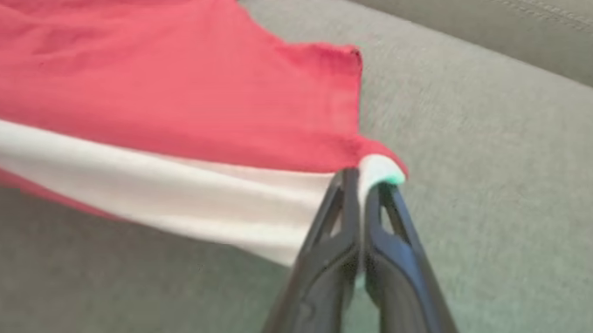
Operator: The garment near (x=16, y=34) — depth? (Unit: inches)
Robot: 7.4
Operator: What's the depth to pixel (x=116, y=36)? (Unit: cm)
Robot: 19.6
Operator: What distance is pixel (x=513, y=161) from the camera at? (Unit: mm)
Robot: 179
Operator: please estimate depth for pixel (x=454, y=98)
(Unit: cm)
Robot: 20.2
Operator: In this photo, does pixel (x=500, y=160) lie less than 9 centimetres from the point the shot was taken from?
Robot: no
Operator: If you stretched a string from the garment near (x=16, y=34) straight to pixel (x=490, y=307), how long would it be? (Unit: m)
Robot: 0.213
